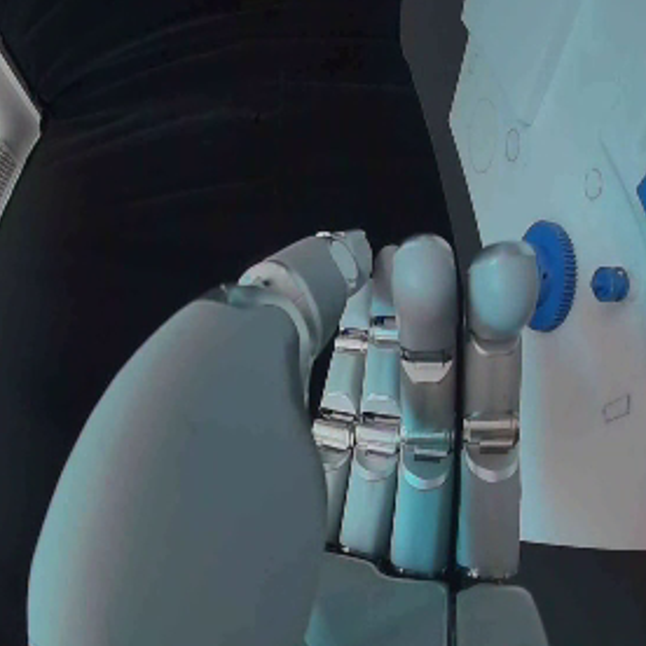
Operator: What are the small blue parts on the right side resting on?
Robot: A white sheet or board
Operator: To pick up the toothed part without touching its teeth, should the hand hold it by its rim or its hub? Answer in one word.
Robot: Hub
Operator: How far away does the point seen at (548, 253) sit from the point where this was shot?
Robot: 17.9 cm
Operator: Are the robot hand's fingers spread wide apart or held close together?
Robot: The four fingers are held close together, side by side.
